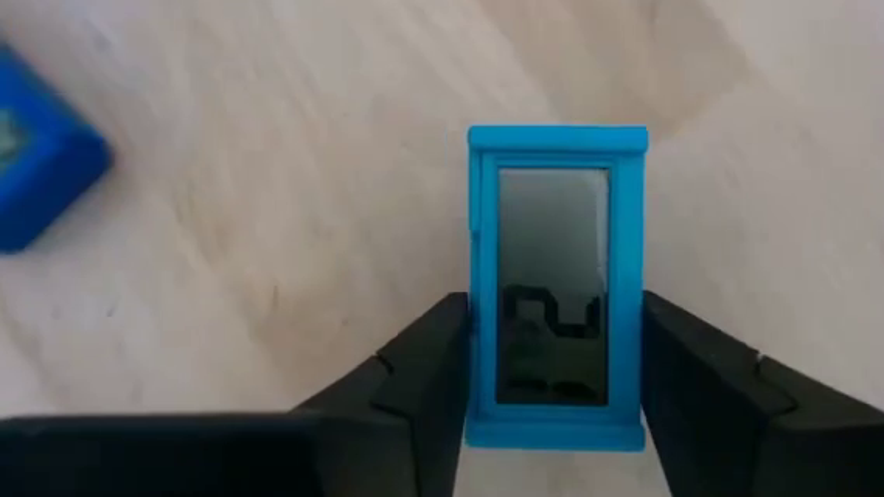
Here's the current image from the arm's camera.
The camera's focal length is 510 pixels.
(1) Printed on a clear overhead transparency and flipped over, which side of the blue clock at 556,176 would the blue block at 53,151 show up on, left or right?
Solution: right
(2) If the blue clock slides left in the image, does the sideways gap between it and the blue block at 53,151 get smaller?
Solution: yes
